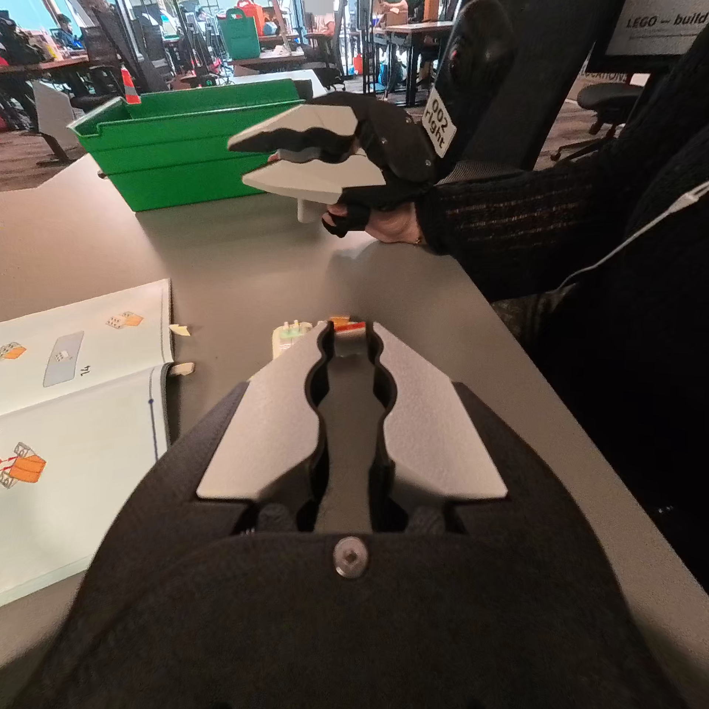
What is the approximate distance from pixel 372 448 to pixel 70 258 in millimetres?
419

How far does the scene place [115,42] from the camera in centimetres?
149.5

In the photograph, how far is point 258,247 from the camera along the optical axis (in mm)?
342

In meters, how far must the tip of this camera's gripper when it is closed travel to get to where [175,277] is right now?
0.252

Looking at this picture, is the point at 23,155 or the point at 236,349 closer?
the point at 236,349

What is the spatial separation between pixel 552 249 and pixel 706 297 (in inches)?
5.59

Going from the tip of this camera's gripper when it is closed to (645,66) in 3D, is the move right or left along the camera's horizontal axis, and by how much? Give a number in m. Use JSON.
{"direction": "right", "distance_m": 0.537}

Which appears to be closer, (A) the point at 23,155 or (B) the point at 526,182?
(B) the point at 526,182

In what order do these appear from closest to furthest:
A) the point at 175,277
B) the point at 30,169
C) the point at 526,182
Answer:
the point at 526,182 < the point at 175,277 < the point at 30,169

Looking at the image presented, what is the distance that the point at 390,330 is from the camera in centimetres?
24.2

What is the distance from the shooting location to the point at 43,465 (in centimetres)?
16.5

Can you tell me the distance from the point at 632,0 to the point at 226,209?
31.19 inches

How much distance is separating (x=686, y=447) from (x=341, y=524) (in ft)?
0.731

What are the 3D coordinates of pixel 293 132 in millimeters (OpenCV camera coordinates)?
(-42, -150, 201)

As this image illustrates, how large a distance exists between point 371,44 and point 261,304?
17.650 feet

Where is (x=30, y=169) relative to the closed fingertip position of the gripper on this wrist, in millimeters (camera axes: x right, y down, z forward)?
(-3502, -1984, 3059)

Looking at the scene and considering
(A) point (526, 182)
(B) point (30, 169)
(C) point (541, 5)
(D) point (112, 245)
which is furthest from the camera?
(B) point (30, 169)

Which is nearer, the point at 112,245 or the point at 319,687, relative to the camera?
the point at 319,687

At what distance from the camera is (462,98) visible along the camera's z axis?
20.3cm

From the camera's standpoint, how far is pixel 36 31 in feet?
9.346

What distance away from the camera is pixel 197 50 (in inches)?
150.61

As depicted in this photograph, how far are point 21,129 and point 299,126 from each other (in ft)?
24.611

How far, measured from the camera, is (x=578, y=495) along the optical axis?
15.3 cm

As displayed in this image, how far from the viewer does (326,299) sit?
0.892 ft

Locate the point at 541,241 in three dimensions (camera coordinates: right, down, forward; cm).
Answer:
(18.6, -11.2, 29.5)

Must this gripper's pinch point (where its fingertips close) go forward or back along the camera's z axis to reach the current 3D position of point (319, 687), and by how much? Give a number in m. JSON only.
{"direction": "back", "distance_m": 0.114}

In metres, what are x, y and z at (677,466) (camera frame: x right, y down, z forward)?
(0.211, 0.074, 0.195)
